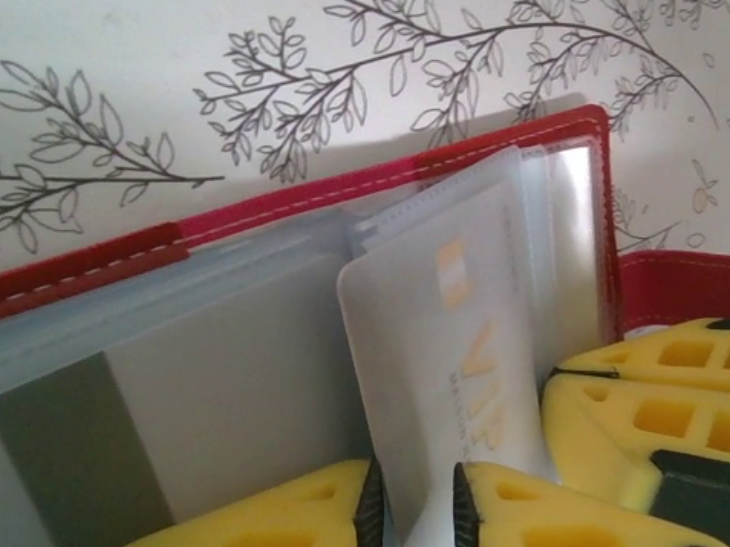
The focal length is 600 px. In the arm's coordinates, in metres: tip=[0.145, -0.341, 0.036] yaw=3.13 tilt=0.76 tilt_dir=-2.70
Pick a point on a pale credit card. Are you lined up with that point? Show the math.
Pale credit card: at (439, 347)
Spot straight below the gripper: (410, 482)
Error right in the image ≈ 0.008 m
Error up in the image ≈ 0.020 m
Image right, in the arm's axes = (cos(yaw), sin(yaw)) = (cos(3.13), sin(3.13)) = (-1.000, 0.012)
Image up, in the arm's axes = (-sin(yaw), cos(yaw)) = (-0.012, -1.000)
Move = error right × image right + error up × image up = 0.008 × (-1.000, 0.012) + 0.020 × (-0.012, -1.000) = (-0.008, -0.020) m
New position = tip + move = (0.145, -0.341) + (-0.008, -0.020) = (0.137, -0.361) m
Length of the move = √((-0.008)² + (-0.020)²) = 0.022 m
Lined up (within 0.02 m)? 0.022 ≥ 0.02, so no
